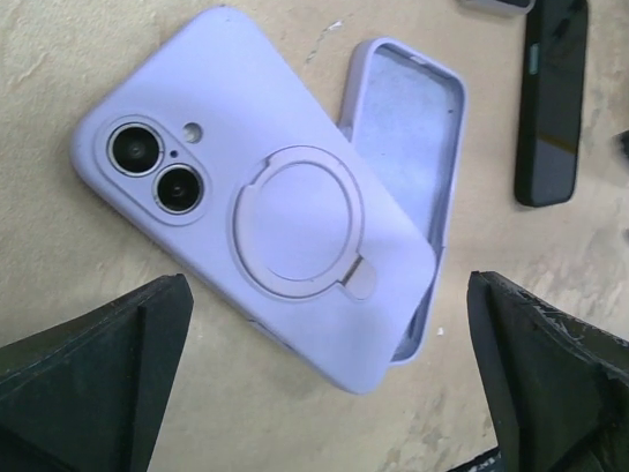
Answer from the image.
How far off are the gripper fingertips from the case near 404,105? approximately 12.2 centimetres
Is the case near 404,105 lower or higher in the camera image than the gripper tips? higher
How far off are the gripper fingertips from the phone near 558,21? approximately 27.1 centimetres
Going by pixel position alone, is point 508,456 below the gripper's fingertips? yes
